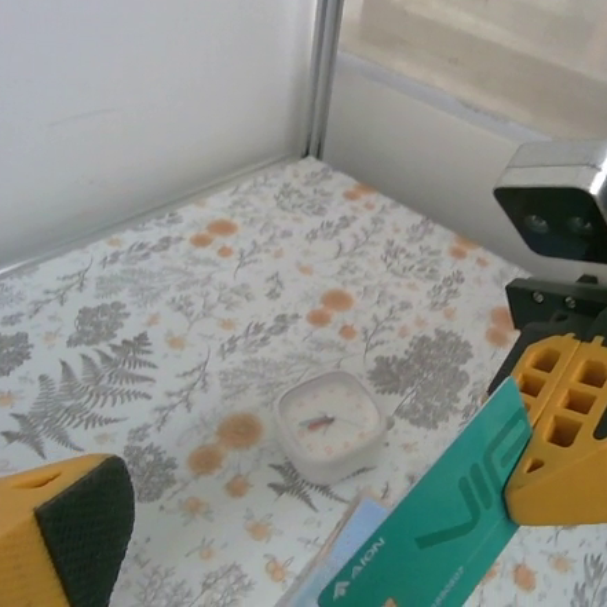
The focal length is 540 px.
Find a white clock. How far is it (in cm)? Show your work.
Pixel: (329, 417)
Opposite edges: (312, 379), (352, 474)
Apparent size = √((352 − 312)² + (474 − 379)²) = 103 px
True size ≈ 9.5 cm
Distance from the camera = focal length × true size ÷ apparent size = 540 × 9.5 ÷ 103 = 49.8 cm
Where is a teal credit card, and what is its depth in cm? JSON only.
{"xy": [431, 552], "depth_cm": 15.5}
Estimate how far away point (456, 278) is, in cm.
75.2
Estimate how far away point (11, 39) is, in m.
0.55
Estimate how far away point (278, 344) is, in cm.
59.5
